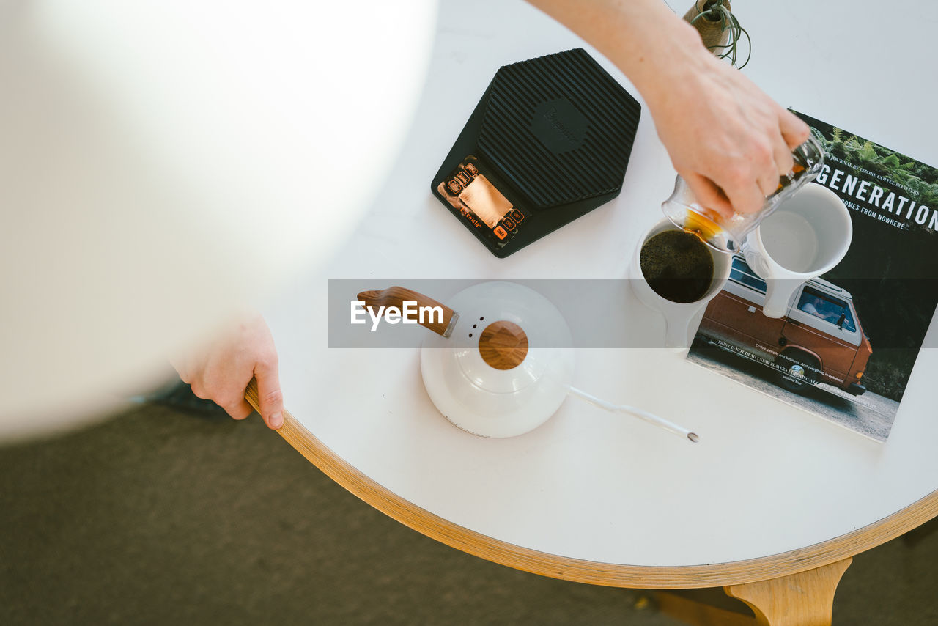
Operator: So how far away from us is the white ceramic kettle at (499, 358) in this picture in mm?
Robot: 565
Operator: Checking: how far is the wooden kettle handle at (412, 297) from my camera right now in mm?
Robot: 557
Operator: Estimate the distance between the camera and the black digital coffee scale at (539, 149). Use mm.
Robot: 630
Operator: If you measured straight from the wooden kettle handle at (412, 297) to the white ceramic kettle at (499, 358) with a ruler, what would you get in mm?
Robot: 75
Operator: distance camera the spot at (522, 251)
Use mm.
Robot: 662
